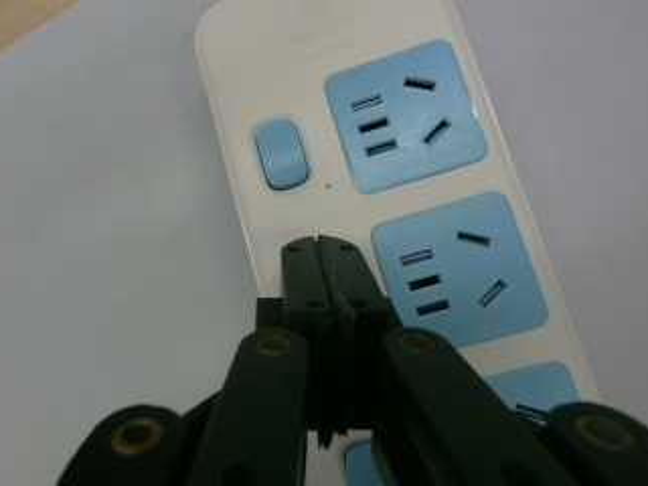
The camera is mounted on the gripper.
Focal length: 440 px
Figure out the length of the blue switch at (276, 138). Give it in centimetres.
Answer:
1.8
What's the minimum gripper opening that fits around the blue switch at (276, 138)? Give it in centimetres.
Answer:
1.1
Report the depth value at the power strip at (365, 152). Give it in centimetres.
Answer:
11.3
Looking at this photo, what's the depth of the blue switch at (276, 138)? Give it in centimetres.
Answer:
11.6
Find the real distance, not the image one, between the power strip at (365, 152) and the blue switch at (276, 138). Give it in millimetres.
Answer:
24
